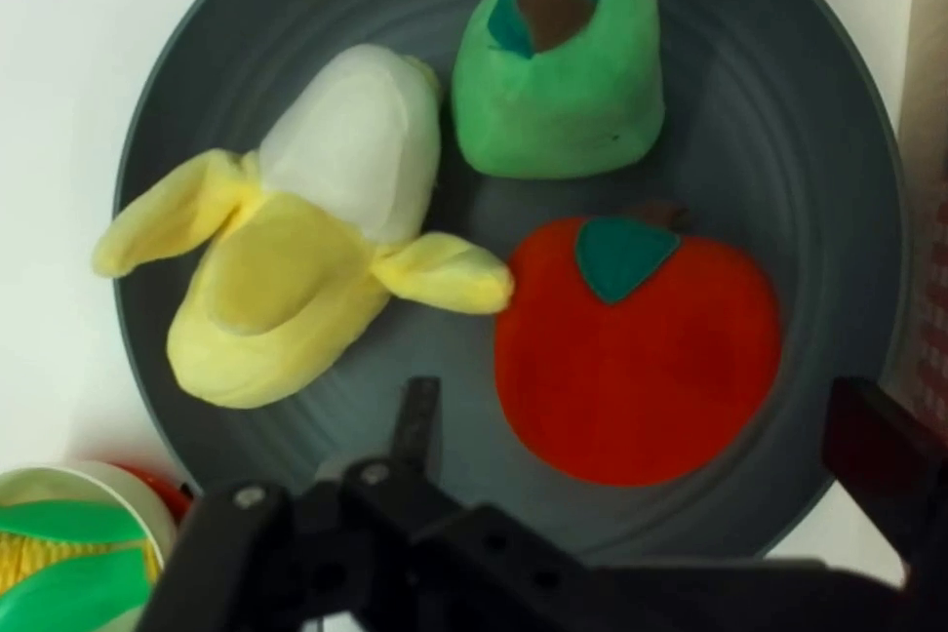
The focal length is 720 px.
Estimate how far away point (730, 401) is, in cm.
19.4
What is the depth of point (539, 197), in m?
0.26
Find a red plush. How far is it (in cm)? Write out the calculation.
Position in the image: (635, 376)
Endpoints: (496, 325), (771, 386)
Apparent span = sqrt((771 - 496)^2 + (386 - 325)^2) = 282 px
Physical span ≈ 8.0 cm
Distance from the camera = focal length * physical span / apparent span = 720 * 8.0 / 282 = 20.4 cm
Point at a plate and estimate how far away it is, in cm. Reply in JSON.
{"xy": [791, 152], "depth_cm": 23.8}
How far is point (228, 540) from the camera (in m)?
0.10
